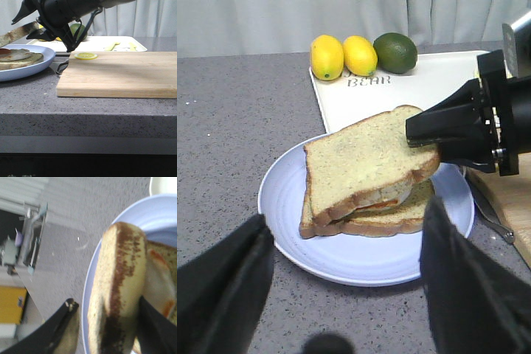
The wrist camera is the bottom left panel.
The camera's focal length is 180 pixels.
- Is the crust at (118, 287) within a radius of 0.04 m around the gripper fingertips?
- Yes
